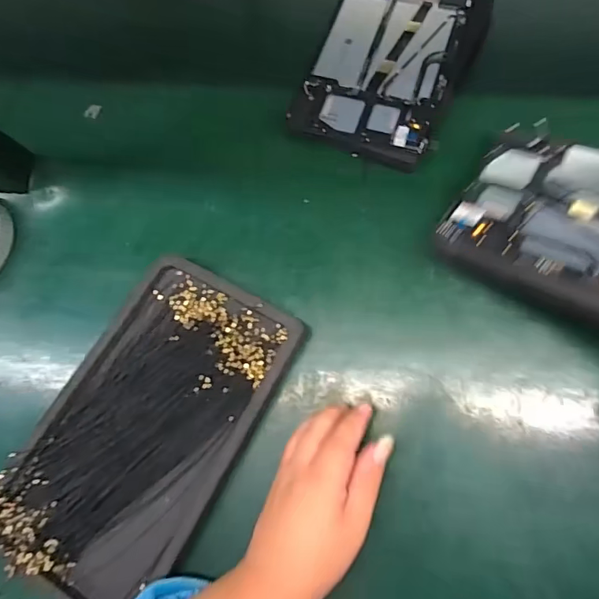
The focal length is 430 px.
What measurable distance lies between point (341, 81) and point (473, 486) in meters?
0.40

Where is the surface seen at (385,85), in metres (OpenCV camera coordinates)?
(0.092, -0.227, 0.419)

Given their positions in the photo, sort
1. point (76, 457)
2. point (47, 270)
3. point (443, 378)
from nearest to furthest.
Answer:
1. point (443, 378)
2. point (76, 457)
3. point (47, 270)

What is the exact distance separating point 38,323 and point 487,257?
41.3 cm

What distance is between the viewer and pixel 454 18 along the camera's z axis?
1.362ft

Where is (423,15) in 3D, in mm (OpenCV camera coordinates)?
(139, -320, 428)

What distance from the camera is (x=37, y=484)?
402 millimetres

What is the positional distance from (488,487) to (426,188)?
0.26 meters

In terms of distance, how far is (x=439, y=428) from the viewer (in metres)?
0.36

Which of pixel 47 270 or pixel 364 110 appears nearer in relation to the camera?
pixel 364 110

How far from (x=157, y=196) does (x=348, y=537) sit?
0.35 metres

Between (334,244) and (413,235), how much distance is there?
7.5 cm

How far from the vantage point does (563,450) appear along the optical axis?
0.33 m

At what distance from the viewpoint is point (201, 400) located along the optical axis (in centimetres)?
39.3

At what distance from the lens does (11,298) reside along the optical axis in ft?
1.56

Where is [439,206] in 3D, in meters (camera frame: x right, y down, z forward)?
(0.133, -0.088, 0.382)

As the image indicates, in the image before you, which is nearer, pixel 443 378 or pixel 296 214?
pixel 443 378

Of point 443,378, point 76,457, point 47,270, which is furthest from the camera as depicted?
point 47,270

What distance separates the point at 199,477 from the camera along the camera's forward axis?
0.38m

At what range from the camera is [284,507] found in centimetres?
31.2

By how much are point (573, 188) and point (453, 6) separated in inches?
10.30

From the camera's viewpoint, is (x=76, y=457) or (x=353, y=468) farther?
(x=76, y=457)

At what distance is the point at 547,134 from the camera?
1.160 feet
